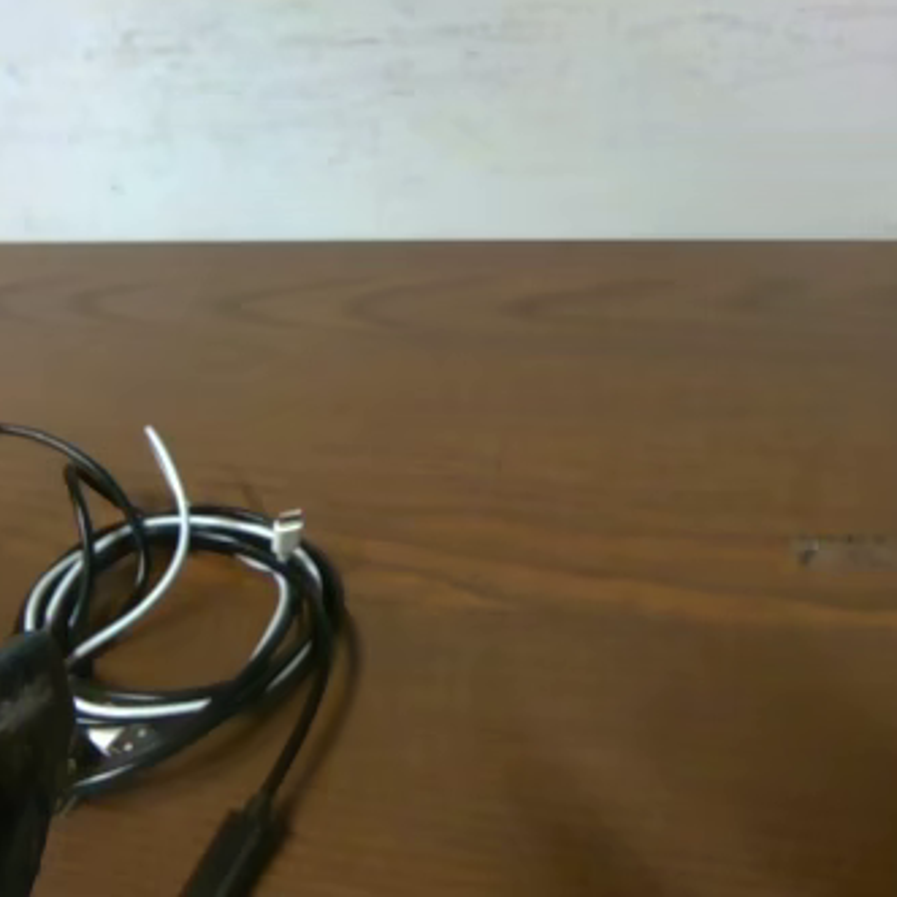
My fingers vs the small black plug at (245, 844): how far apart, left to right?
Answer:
Something like 7.2 centimeters to the left.
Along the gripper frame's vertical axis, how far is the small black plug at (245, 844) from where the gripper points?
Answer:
The gripper should go 14.7 centimeters down.
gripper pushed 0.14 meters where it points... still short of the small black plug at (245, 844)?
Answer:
no
